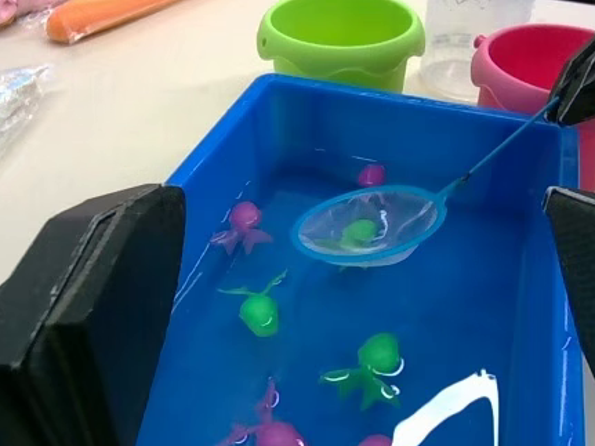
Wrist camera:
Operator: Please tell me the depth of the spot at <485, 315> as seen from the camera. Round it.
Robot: around 11 inches
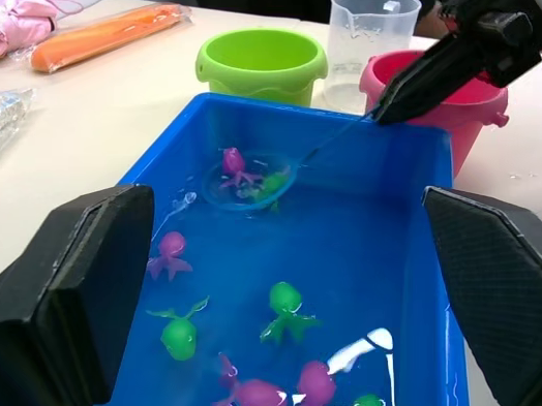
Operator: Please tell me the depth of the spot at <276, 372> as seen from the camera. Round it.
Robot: around 9 inches
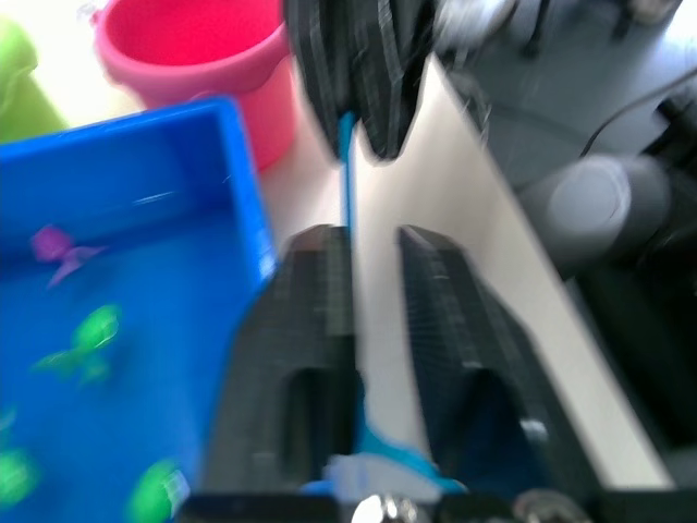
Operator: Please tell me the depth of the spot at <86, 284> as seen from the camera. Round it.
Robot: around 9 inches
